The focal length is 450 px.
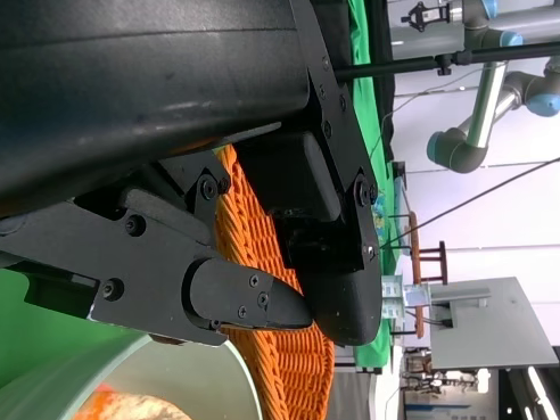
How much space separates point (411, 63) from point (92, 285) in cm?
82.1

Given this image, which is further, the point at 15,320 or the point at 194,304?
the point at 15,320

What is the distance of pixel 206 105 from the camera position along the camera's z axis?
0.084 metres

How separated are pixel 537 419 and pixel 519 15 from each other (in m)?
4.920

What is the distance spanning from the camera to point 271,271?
47.8cm

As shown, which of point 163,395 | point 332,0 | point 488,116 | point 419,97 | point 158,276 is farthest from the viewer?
point 419,97

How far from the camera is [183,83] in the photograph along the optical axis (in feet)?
0.261

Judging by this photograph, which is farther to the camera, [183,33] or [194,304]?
[194,304]

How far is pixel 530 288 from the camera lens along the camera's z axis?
1.964 metres

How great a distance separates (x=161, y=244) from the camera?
10.4cm

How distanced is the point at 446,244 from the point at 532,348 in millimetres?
790

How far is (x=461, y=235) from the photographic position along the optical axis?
193.4cm

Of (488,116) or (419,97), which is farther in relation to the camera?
(419,97)

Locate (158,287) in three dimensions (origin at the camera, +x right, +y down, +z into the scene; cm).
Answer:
(-2.8, 1.8, 10.4)

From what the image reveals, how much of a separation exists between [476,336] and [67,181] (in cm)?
146.5

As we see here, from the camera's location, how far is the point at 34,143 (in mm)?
64

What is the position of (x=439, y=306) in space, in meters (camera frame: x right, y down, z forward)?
(0.563, 0.341, 1.520)

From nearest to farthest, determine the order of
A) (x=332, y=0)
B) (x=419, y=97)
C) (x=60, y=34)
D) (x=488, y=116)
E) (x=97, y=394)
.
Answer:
(x=60, y=34)
(x=97, y=394)
(x=332, y=0)
(x=488, y=116)
(x=419, y=97)

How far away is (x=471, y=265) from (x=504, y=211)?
294 mm

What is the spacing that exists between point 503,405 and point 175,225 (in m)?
5.763

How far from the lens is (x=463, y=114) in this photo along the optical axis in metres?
1.779

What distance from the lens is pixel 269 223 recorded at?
1.533 feet

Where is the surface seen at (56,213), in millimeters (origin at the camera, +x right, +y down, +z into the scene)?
(-39, 1, 82)
